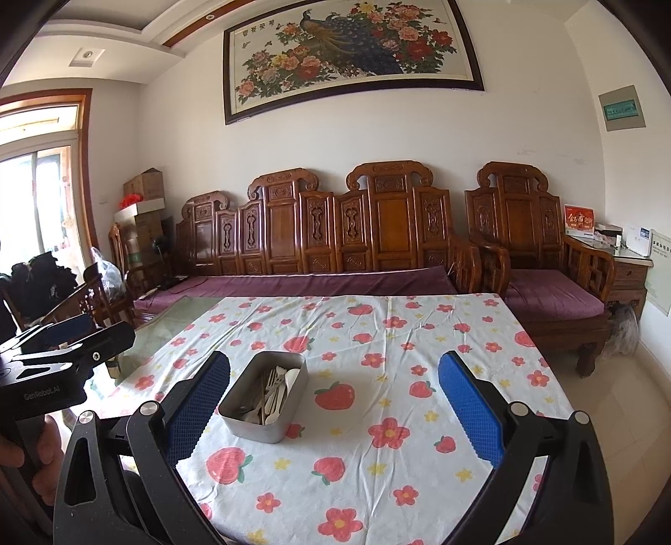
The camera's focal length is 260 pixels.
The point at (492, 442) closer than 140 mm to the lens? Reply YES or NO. YES.
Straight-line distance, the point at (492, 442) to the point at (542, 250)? 1662 mm.
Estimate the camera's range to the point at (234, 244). 1732 mm.
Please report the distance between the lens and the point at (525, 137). 1090 mm.
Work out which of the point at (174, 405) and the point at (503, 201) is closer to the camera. The point at (174, 405).
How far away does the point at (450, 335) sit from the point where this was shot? 610 mm.
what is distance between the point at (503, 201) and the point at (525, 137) 500 mm.
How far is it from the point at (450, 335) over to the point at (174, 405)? 652 mm.
